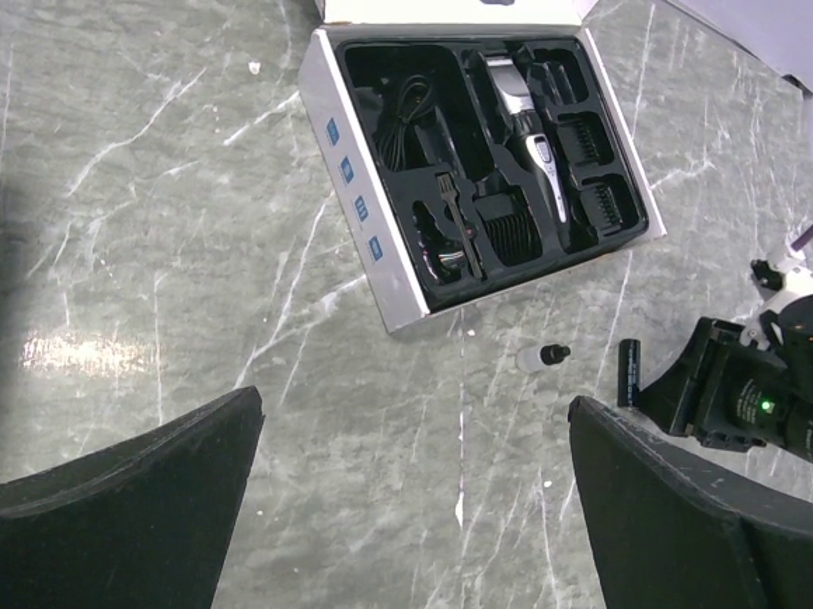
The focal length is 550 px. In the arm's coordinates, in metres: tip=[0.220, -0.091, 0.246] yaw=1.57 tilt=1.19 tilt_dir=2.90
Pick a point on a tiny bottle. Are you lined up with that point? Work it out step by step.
Tiny bottle: pixel (536, 357)
Where the gripper would land, going straight down: (242, 443)
Offset right in the image ≈ 0.228 m
Offset up in the image ≈ 0.078 m
Image right, in the arm's axes = (cos(yaw), sin(yaw)) = (cos(1.57), sin(1.57)) = (0.001, 1.000)
Image up, in the arm's axes = (-sin(yaw), cos(yaw)) = (-1.000, 0.001)
Move = offset right * image right + offset up * image up = 0.228 * (0.001, 1.000) + 0.078 * (-1.000, 0.001) = (-0.078, 0.228) m
Target = tip + move = (0.220, -0.091) + (-0.078, 0.228) = (0.142, 0.137) m
Length of the move = sqrt((-0.078)^2 + 0.228^2) = 0.241 m
Lined up (within 0.02 m)? 0.241 >= 0.02, so no
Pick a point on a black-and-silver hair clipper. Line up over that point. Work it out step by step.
Black-and-silver hair clipper: pixel (531, 150)
Where the gripper would land, going straight down: (242, 443)
Offset right in the image ≈ 0.197 m
Offset up in the image ≈ 0.242 m
Image right, in the arm's axes = (cos(yaw), sin(yaw)) = (cos(1.57), sin(1.57)) = (0.001, 1.000)
Image up, in the arm's axes = (-sin(yaw), cos(yaw)) = (-1.000, 0.001)
Move = offset right * image right + offset up * image up = 0.197 * (0.001, 1.000) + 0.242 * (-1.000, 0.001) = (-0.242, 0.197) m
Target = tip + move = (0.220, -0.091) + (-0.242, 0.197) = (-0.022, 0.106) m
Length of the move = sqrt((-0.242)^2 + 0.197^2) = 0.312 m
Already lined up (within 0.02 m)? 0.312 >= 0.02, so no
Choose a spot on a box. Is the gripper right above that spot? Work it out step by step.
Box: pixel (529, 224)
Where the gripper would land, going straight down: (242, 443)
Offset right in the image ≈ 0.194 m
Offset up in the image ≈ 0.176 m
Image right, in the arm's axes = (cos(yaw), sin(yaw)) = (cos(1.57), sin(1.57)) = (0.001, 1.000)
Image up, in the arm's axes = (-sin(yaw), cos(yaw)) = (-1.000, 0.001)
Move = offset right * image right + offset up * image up = 0.194 * (0.001, 1.000) + 0.176 * (-1.000, 0.001) = (-0.176, 0.194) m
Target = tip + move = (0.220, -0.091) + (-0.176, 0.194) = (0.044, 0.103) m
Length of the move = sqrt((-0.176)^2 + 0.194^2) = 0.262 m
Lined up (within 0.02 m)? 0.262 >= 0.02, so no
